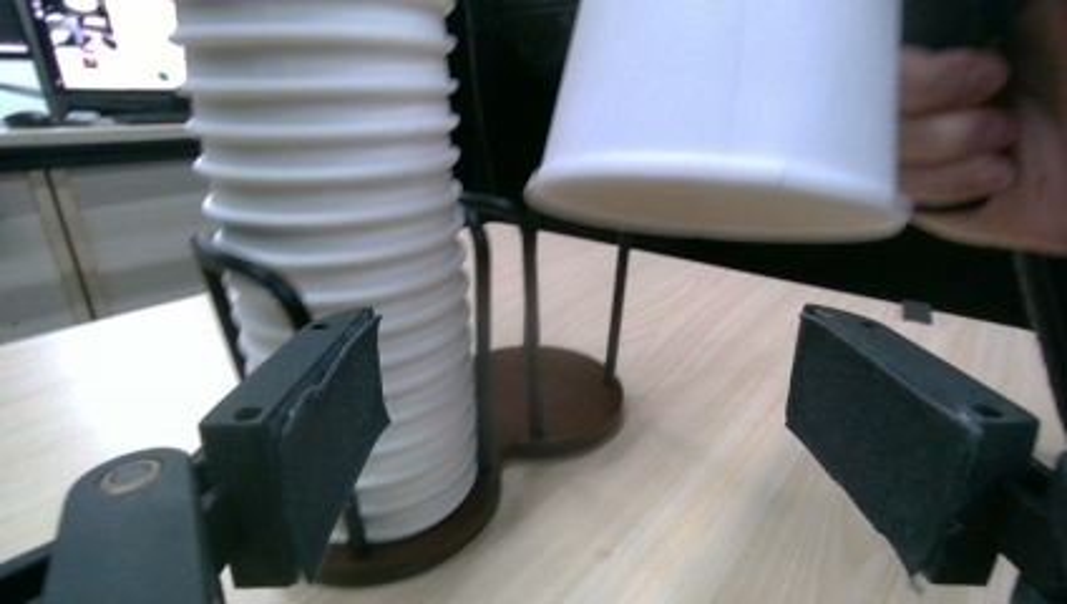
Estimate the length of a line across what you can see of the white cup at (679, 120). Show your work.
Physical span ≈ 6.9 cm
Edge pixels: (554, 120), (894, 120)
Span in pixels = 894 - 554 = 340 px
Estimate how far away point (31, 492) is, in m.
0.254
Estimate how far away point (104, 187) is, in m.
1.216
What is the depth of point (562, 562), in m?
0.219
